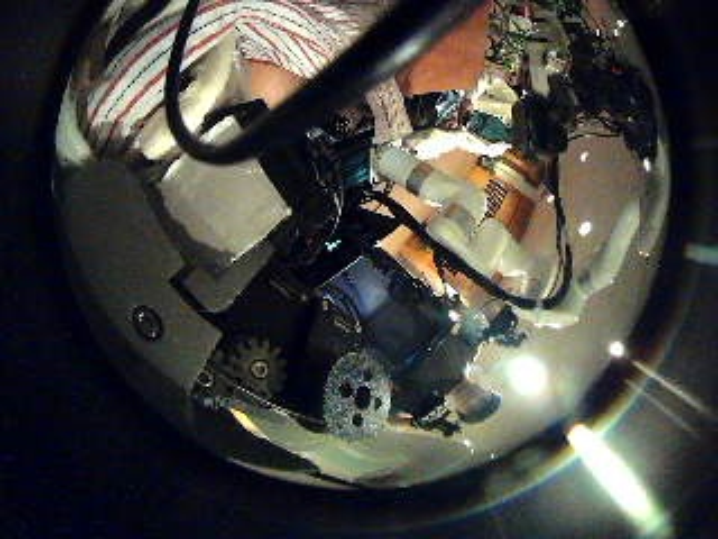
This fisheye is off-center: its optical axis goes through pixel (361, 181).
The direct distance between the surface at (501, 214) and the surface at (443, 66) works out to 6447 mm.
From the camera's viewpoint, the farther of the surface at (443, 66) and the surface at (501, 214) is the surface at (501, 214).
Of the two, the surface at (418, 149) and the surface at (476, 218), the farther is the surface at (418, 149).
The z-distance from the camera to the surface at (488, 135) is 984 mm.
